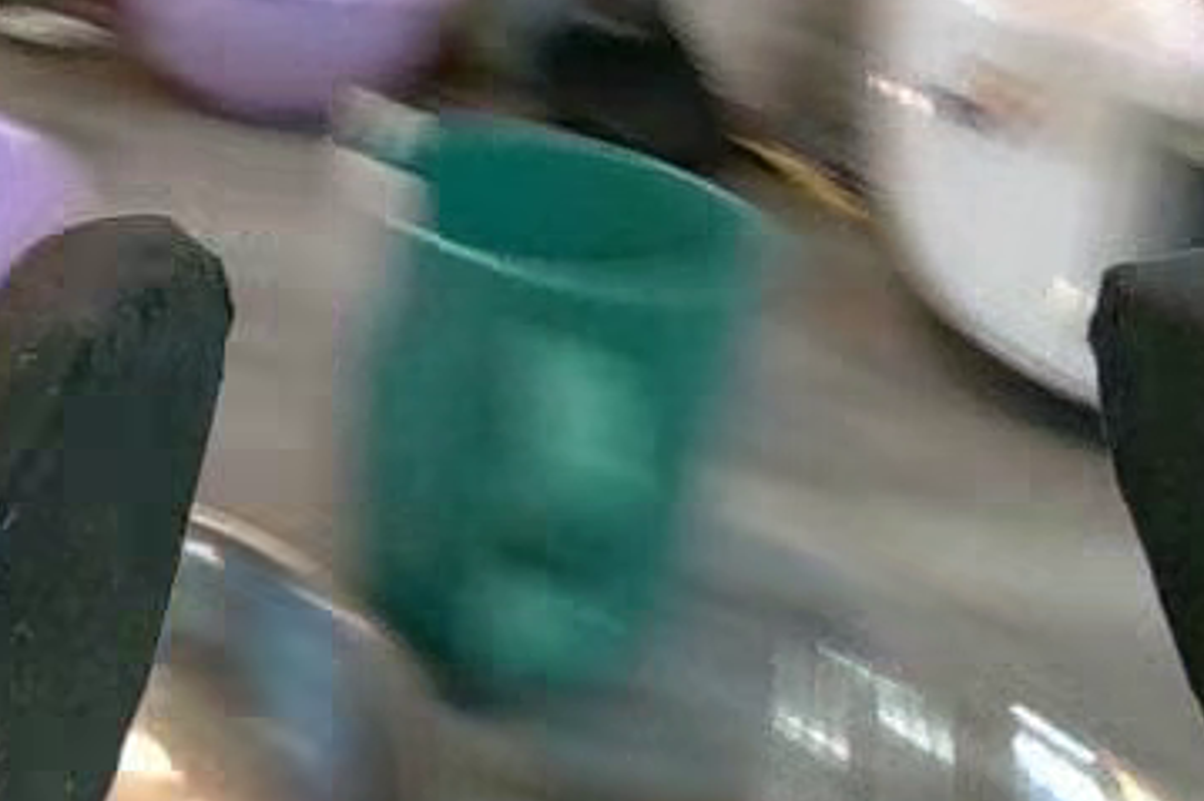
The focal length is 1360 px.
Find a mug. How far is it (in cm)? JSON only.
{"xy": [548, 390], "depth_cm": 22.8}
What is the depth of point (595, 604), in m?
0.244
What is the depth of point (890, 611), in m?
0.283
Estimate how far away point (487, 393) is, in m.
0.230
